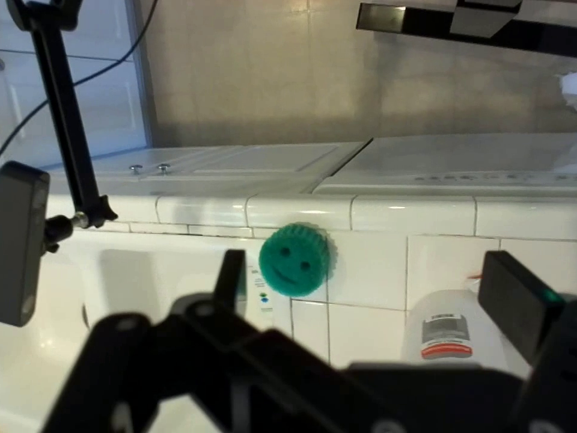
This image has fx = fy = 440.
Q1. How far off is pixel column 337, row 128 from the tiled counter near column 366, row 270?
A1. 100cm

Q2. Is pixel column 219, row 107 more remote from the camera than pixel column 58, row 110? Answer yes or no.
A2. yes

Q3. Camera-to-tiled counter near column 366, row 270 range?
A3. 63cm

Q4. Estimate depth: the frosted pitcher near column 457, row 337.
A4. 48cm

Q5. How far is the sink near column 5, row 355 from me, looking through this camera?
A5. 114cm

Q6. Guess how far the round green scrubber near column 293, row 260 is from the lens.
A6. 61cm

